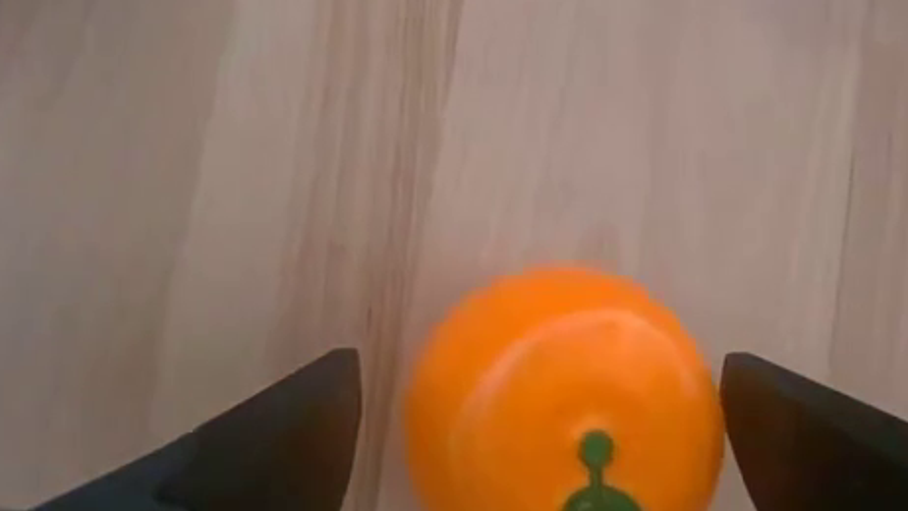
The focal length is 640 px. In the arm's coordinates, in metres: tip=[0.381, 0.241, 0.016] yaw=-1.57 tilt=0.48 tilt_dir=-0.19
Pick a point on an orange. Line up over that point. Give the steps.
Orange: at (563, 417)
Spot straight below the gripper: (551, 384)
Error right in the picture ≈ -0.003 m
Error up in the picture ≈ -0.004 m
Picture right, in the arm's axes = (cos(yaw), sin(yaw)) = (cos(-1.57), sin(-1.57)) = (0.001, -1.000)
Picture up, in the arm's axes = (-sin(yaw), cos(yaw)) = (1.000, 0.001)
Move = error right · picture right + error up · picture up = -0.003 · (0.001, -1.000) + (-0.004) · (1.000, 0.001) = (-0.004, 0.003) m
Goal = tip + move = (0.381, 0.241) + (-0.004, 0.003) = (0.377, 0.244) m
Length of the move = √((-0.004)² + 0.003²) = 0.005 m
Lined up before the move (within 0.02 m)? 0.005 < 0.02, so yes
